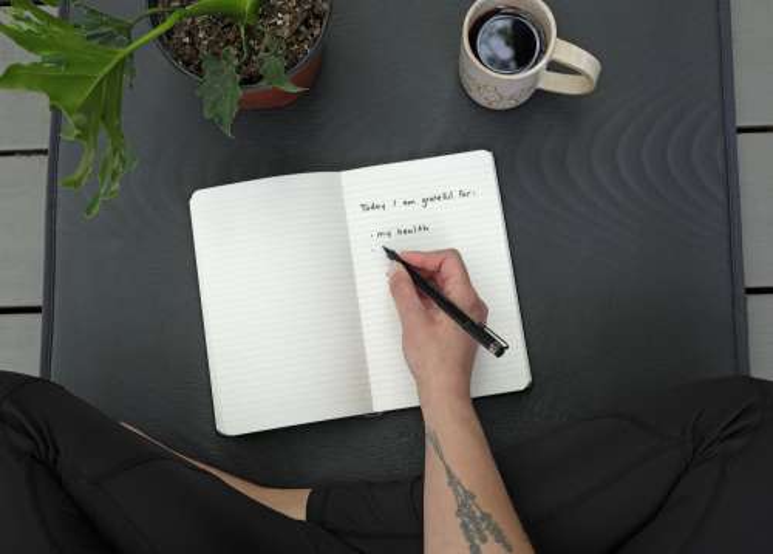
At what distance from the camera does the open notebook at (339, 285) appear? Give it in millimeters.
946 mm or so.
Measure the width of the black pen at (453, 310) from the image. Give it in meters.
The black pen at (453, 310): about 0.01 m.
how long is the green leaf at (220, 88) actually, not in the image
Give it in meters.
That's around 0.06 m.
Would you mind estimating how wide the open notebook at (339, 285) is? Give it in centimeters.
It measures about 28 cm.
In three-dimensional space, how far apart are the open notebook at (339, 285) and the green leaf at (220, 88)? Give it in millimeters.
226 mm or so.
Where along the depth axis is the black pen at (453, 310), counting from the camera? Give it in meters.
About 0.91 m from the camera.
